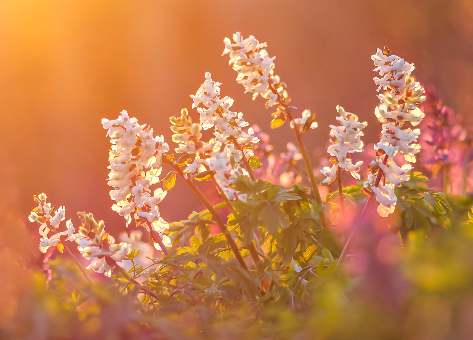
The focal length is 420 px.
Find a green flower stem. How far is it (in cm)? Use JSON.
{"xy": [304, 157], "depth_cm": 33.3}
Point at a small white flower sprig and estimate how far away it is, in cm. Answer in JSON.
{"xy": [271, 91], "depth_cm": 31.5}
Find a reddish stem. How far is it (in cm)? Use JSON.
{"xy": [361, 216], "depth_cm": 28.7}
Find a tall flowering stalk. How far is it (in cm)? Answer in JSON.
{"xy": [392, 132], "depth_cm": 28.0}
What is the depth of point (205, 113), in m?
0.308
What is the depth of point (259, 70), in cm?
30.6
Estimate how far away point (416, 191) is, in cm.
32.7
